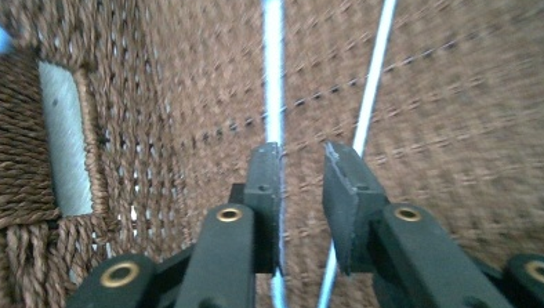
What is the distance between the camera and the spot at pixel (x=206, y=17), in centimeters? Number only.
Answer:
22.5
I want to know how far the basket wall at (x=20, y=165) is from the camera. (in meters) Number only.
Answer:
0.122
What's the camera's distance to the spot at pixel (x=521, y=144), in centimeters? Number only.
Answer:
15.8
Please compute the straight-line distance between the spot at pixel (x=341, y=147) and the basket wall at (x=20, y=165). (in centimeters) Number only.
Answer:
12.9
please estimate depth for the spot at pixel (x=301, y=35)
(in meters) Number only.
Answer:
0.202
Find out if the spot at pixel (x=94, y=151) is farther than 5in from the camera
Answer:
Yes
